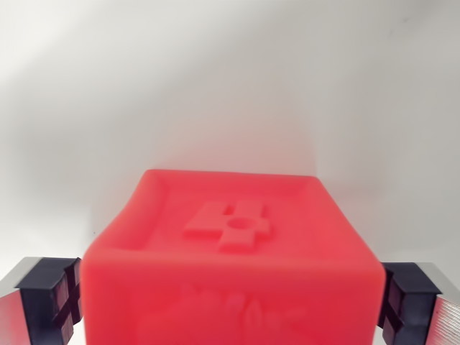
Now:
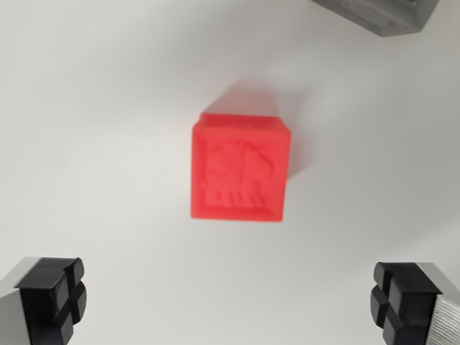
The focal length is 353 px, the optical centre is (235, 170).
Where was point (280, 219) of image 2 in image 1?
out of view
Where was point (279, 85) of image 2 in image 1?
[323, 111]
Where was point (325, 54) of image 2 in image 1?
[433, 40]
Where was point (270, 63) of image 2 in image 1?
[303, 62]
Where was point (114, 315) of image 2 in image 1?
out of view
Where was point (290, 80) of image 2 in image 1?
[346, 100]
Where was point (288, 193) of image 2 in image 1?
hidden
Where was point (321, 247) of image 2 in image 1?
out of view
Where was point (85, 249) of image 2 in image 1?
out of view
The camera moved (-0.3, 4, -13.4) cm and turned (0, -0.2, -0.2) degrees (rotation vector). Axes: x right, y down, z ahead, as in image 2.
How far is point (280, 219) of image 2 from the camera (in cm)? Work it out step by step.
In image 1: out of view, so can't triangulate
Depth by eye ~ 21.1 cm
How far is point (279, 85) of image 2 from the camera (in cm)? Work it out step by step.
In image 1: (323, 111)
Lens distortion: small
Without the rotation = (323, 111) rotated by (0, 0.2, 0.2) degrees = (325, 111)
Shift in x = 325 - 279 = 46 px
Pixels from centre = 325 - 235 = 90 px
Depth = (focal length * move right - pixels from centre * move ahead) / shift = (353 * (-0.3) - 90 * (-13.4)) / 46 = (-105.9 - (-1206)) / 46 = 1100.1 / 46 = 23.9 cm
